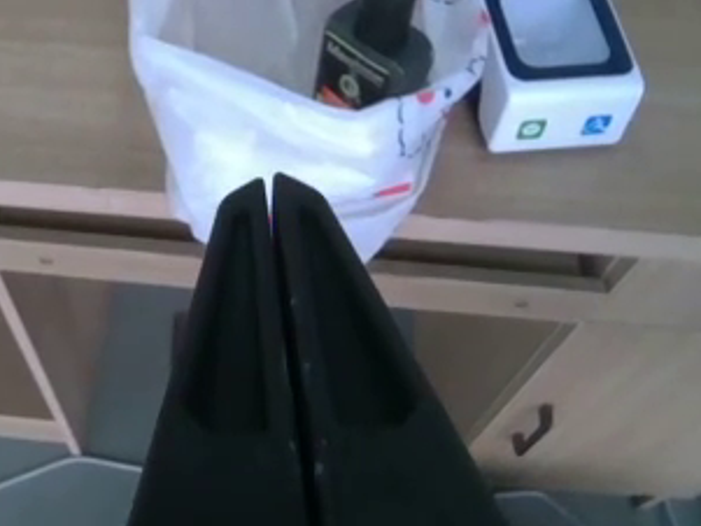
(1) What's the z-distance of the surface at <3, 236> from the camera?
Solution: Measured from the camera, the surface at <3, 236> is 56.7 cm away.
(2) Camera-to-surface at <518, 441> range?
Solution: The camera sees the surface at <518, 441> at a depth of 90.3 cm.
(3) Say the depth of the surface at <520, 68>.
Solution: The distance from the camera to the surface at <520, 68> is 53.0 cm.
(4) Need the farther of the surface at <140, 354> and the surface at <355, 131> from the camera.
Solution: Ranking the surface at <140, 354> and the surface at <355, 131> by depth, the farther comes out as the surface at <140, 354>.
